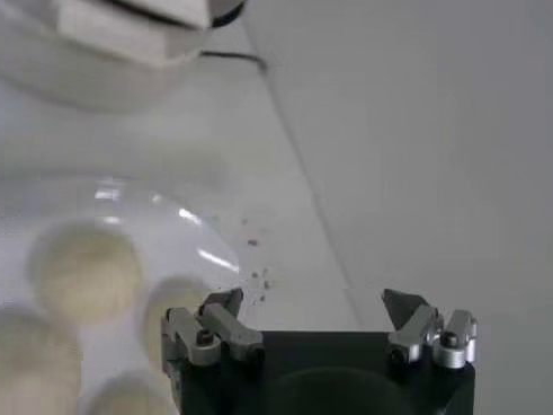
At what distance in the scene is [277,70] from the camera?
2.072 ft

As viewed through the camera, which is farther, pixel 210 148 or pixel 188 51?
pixel 210 148

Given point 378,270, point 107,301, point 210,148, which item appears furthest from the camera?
point 378,270

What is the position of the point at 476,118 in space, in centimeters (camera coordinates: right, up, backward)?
(23.4, 10.3, -42.3)

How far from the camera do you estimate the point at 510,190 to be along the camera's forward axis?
0.40m

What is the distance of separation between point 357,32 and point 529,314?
42.4 centimetres

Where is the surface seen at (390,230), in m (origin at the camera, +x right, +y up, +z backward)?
(0.159, -0.032, -0.513)

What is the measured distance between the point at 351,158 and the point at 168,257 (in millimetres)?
302

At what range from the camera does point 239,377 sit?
138mm

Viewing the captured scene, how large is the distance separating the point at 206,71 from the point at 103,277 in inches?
13.62

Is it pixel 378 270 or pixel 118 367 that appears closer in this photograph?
pixel 118 367

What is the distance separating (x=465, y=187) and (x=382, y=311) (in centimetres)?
21.2

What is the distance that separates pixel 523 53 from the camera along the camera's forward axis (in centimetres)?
38.6

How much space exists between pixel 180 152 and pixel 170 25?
6.43 inches

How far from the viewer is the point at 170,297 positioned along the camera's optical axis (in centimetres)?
37.0

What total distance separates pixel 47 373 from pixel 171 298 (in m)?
0.13

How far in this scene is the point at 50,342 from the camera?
0.27 metres

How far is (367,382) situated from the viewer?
0.13 metres

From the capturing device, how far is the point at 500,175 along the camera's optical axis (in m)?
0.41

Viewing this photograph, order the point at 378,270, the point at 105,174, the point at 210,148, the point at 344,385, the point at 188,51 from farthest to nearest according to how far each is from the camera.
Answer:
1. the point at 378,270
2. the point at 210,148
3. the point at 105,174
4. the point at 188,51
5. the point at 344,385

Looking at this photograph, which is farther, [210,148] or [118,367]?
[210,148]

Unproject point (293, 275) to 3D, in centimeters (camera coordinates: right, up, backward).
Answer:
(2.3, -8.9, -48.8)

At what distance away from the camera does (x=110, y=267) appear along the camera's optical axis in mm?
314
